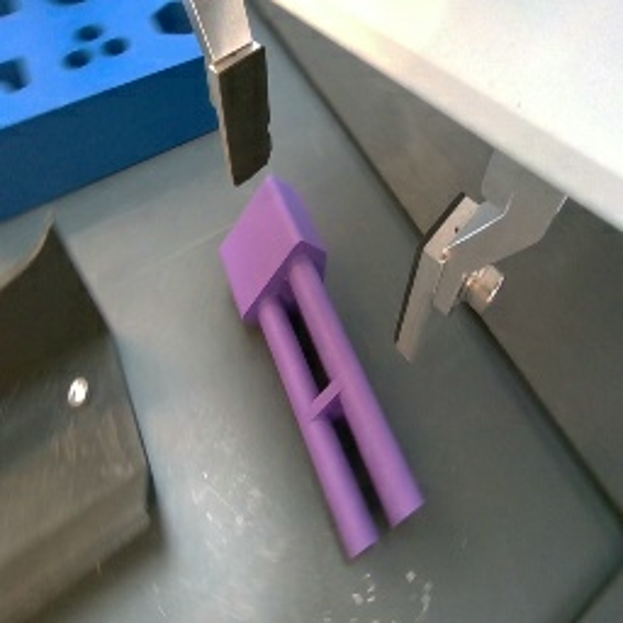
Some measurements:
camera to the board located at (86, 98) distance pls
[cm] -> 25.1 centimeters.
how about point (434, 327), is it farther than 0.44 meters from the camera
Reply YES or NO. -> NO.
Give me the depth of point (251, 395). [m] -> 0.221 meters.
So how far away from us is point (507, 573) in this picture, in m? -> 0.186 meters.
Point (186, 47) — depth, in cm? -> 27.9 centimeters.
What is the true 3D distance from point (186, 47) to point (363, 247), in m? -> 0.172 meters.
